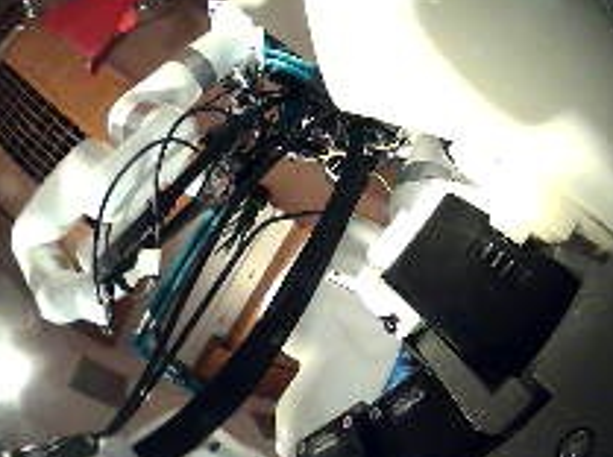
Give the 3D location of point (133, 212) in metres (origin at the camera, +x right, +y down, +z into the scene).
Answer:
(-0.252, -0.026, 0.272)

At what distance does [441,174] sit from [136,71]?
3.08 metres

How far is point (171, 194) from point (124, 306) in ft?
10.14

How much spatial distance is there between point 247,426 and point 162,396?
138.4 centimetres

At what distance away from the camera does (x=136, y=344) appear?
48.8 cm

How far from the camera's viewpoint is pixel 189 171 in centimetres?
27.7

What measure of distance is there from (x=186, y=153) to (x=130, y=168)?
0.10 meters

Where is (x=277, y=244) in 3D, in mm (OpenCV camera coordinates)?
(-449, 246, 3388)

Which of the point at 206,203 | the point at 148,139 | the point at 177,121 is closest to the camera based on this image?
the point at 177,121

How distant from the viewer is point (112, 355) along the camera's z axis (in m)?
1.95

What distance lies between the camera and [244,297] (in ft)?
10.34

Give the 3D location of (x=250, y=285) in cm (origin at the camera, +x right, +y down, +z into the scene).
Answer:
(-82.9, 85.2, 319.6)

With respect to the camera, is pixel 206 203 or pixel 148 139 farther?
pixel 206 203

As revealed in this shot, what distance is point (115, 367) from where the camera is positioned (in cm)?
182.2

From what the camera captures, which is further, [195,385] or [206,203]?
[195,385]

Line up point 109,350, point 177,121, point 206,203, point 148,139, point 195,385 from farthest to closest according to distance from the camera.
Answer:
1. point 109,350
2. point 195,385
3. point 206,203
4. point 148,139
5. point 177,121

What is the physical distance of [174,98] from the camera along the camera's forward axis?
0.31 metres

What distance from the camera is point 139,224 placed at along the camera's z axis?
23.7cm

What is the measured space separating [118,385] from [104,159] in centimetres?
297.8

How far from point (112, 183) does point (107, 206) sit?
102 millimetres

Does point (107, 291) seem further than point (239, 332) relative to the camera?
No

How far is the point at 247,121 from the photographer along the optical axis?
0.37m

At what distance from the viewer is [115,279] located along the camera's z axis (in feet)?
0.85
